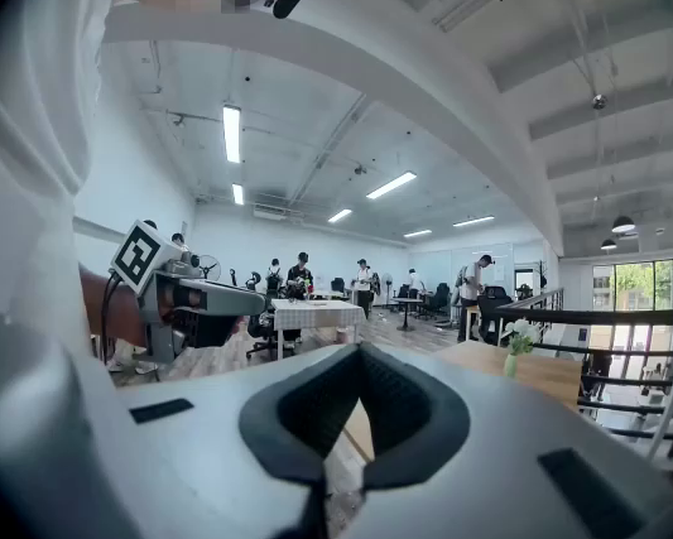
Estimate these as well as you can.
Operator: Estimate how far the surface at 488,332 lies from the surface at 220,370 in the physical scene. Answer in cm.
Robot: 340 cm
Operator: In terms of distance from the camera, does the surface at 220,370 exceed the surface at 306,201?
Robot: no
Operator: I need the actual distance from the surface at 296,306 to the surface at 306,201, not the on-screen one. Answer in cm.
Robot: 403 cm
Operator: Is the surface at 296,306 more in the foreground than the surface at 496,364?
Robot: no
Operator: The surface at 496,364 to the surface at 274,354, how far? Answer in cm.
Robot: 254 cm
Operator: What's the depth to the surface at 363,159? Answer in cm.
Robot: 344 cm
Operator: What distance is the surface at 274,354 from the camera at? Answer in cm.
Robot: 254 cm
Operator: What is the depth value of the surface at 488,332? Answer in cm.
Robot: 210 cm
